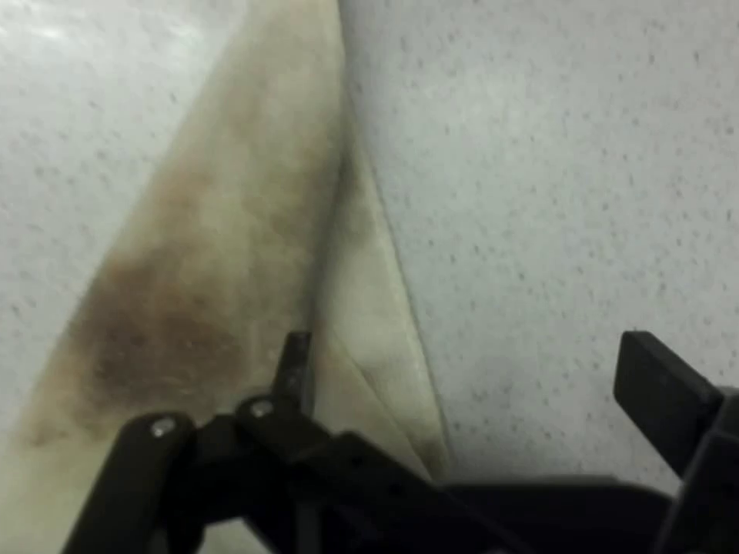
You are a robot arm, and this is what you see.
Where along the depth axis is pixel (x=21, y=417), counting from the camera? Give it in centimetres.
18.8 centimetres
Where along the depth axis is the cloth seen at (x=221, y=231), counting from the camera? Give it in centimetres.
18.9 centimetres
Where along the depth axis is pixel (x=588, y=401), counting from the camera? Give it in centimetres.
21.2 centimetres
